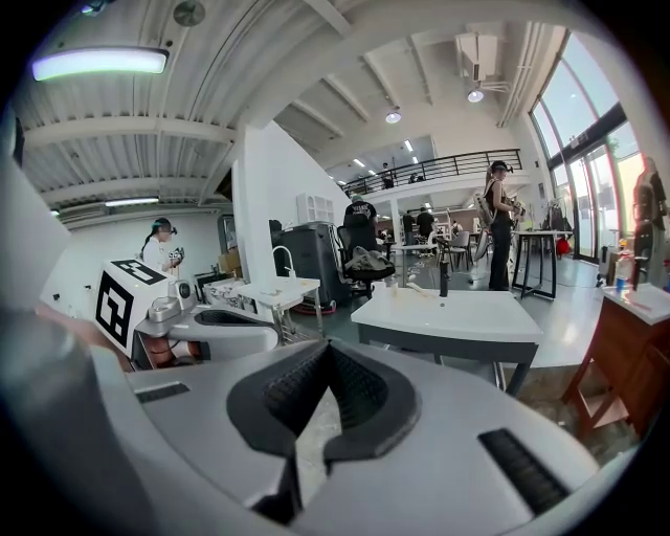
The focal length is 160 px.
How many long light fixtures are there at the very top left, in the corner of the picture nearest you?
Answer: There is one long light fixture there.
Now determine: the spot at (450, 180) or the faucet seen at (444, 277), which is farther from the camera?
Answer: The spot at (450, 180)
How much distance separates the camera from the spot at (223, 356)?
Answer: Approx. 12 cm
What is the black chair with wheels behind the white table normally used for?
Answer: Sitting on
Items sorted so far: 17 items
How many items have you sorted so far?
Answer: 17 items
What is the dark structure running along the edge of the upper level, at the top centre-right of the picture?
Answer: A railing
